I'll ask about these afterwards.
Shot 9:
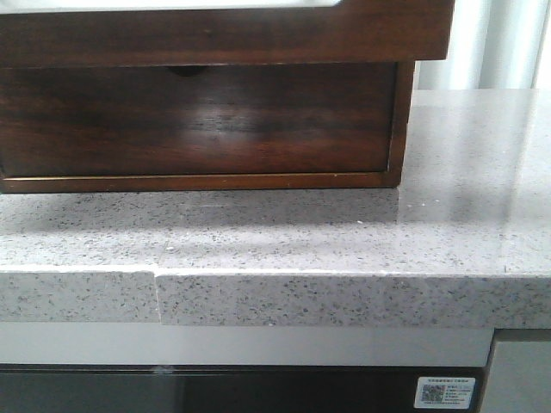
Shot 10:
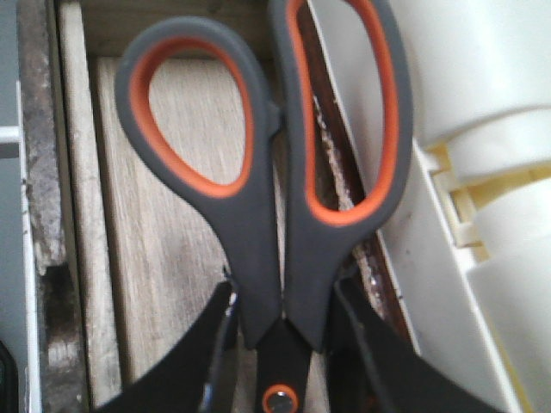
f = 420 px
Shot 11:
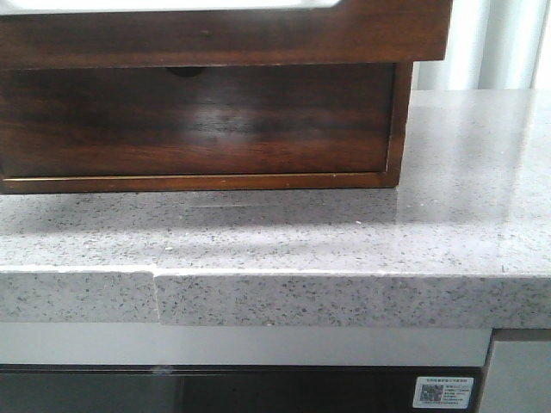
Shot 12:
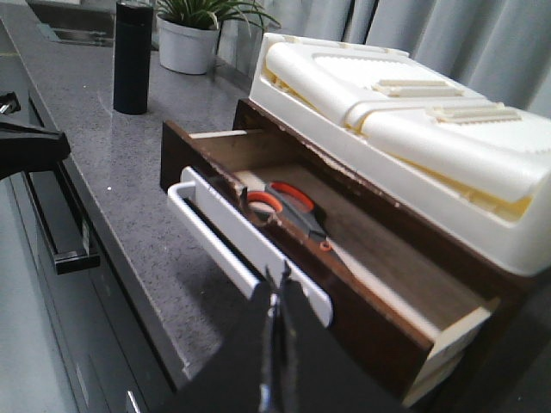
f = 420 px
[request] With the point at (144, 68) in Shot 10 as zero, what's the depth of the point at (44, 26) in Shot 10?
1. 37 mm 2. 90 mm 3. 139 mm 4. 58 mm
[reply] 1
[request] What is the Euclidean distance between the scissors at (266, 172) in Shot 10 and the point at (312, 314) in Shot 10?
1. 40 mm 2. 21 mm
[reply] 1
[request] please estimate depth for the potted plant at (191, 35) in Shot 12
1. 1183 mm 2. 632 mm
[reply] 1
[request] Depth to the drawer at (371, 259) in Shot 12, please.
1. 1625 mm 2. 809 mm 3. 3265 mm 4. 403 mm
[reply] 4
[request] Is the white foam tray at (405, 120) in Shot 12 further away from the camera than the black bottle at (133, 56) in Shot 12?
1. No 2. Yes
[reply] 1
